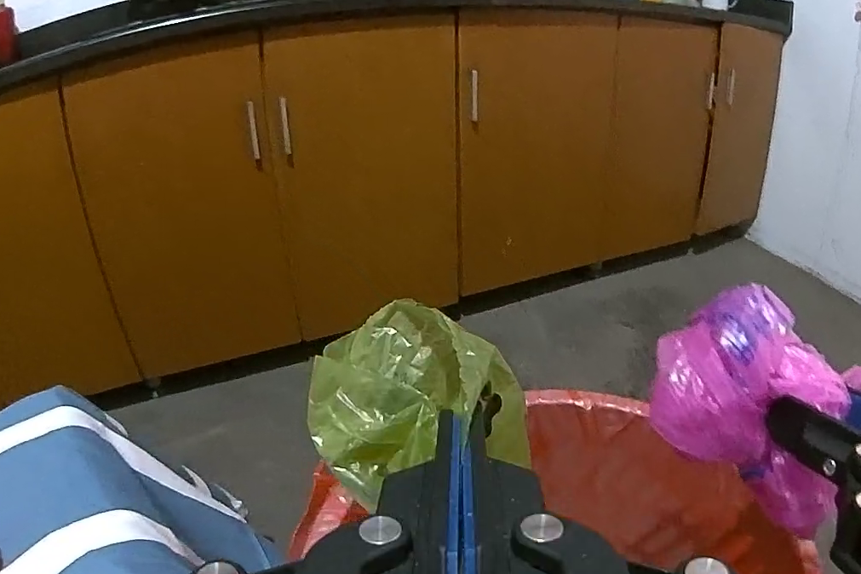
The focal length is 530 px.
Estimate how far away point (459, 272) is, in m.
1.210
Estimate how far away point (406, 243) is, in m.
1.112
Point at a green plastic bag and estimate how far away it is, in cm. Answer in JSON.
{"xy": [381, 391], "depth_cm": 12.7}
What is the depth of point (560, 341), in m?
1.217
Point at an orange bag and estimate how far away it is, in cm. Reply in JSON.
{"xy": [660, 506], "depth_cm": 33.3}
